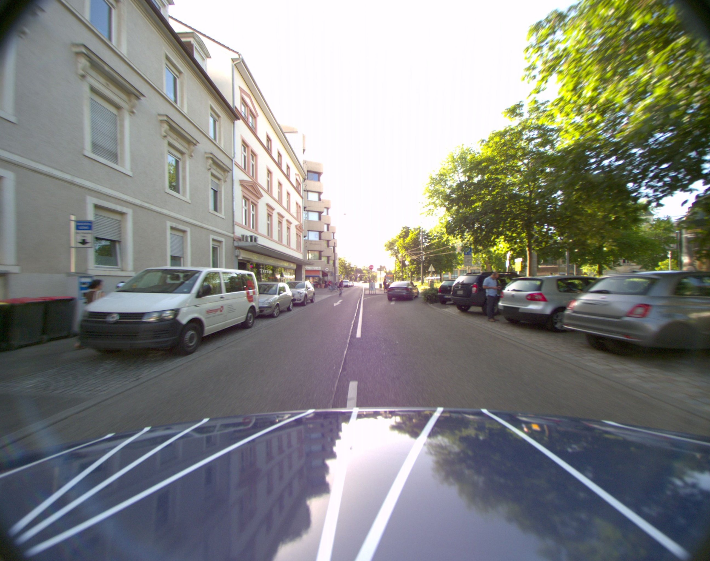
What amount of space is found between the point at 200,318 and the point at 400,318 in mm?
7388

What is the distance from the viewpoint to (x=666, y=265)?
4988cm

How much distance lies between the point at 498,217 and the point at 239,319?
10.6 metres

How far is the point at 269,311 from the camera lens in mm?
10274

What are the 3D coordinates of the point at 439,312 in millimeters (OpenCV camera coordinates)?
(3906, 1396, 11752)

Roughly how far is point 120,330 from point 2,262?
13.3ft

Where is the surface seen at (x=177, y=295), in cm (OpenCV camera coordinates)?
(-391, 26, 546)

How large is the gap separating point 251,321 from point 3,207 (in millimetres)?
6069

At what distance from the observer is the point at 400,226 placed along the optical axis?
64551 millimetres

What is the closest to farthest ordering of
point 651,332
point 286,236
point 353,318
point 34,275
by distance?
point 651,332
point 34,275
point 353,318
point 286,236

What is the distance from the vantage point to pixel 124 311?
4.71 metres

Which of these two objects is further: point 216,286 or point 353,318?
point 353,318

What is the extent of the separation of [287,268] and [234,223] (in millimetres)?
10557

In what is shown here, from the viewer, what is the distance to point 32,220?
20.0 ft

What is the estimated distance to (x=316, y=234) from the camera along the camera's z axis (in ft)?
164

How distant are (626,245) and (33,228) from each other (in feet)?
150

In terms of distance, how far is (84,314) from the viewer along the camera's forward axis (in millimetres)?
4699

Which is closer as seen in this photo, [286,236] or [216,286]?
[216,286]

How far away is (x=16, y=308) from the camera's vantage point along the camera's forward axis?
528 cm

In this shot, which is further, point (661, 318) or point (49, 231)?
point (49, 231)

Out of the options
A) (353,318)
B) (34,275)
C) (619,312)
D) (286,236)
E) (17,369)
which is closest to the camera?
(619,312)

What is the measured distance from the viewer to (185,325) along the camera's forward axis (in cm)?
517

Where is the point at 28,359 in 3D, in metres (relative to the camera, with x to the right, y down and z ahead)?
(-6.81, 1.58, 5.18)
